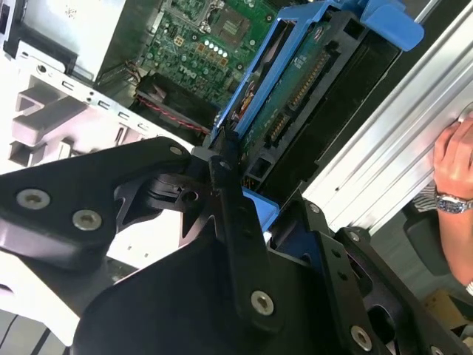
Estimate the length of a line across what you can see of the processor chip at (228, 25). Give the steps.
Actual size ≈ 4.1 cm
Edges: (218, 19), (244, 35)
Apparent size = √((244 - 218)² + (35 - 19)²) = 31 px
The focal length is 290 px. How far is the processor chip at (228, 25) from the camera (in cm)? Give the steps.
Depth = focal length · actual size / apparent size = 290 · 4.1 / 31 = 38.4 cm
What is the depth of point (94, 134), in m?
0.490
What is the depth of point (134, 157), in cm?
9.9
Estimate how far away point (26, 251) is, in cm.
6.4
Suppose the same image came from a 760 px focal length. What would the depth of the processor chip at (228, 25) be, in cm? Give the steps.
Depth = focal length · actual size / apparent size = 760 · 4.1 / 31 = 100.5 cm
